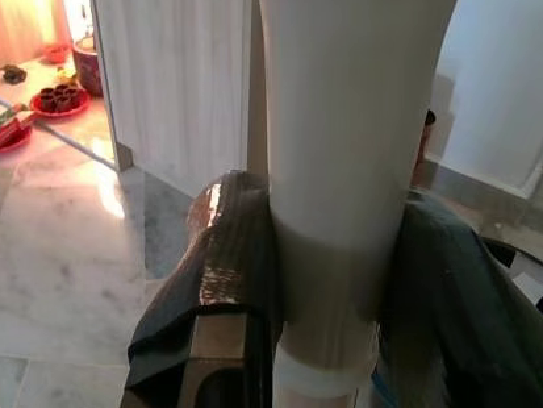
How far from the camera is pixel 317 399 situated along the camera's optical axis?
11.3 centimetres

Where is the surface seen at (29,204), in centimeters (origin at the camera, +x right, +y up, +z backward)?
(-56.1, -0.1, -126.4)

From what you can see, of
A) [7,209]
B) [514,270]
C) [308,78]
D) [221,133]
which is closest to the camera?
[308,78]

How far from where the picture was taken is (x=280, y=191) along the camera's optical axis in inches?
3.04

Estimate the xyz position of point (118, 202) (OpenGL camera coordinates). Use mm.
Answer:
(-359, 5, -1283)

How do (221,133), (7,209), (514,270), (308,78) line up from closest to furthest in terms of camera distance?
(308,78), (514,270), (221,133), (7,209)

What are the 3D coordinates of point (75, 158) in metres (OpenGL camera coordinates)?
(-0.508, 0.118, -1.407)

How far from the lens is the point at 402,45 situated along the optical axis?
6.2 centimetres

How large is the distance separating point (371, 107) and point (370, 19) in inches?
0.45

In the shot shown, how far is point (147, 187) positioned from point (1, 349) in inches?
19.33

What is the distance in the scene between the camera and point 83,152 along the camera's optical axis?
1.426m

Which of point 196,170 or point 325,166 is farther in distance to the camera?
point 196,170

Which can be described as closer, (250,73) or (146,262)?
(250,73)

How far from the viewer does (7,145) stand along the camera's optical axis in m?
1.415

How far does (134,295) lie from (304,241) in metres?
1.047

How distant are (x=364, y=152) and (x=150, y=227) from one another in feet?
3.903

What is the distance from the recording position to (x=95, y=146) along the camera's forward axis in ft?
4.696

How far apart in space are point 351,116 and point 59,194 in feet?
4.371

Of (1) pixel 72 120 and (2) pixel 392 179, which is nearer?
(2) pixel 392 179

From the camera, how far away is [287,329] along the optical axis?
95 millimetres

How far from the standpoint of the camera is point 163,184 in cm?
133.0

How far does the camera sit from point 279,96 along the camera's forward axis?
69 millimetres

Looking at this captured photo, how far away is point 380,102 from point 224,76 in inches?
36.37
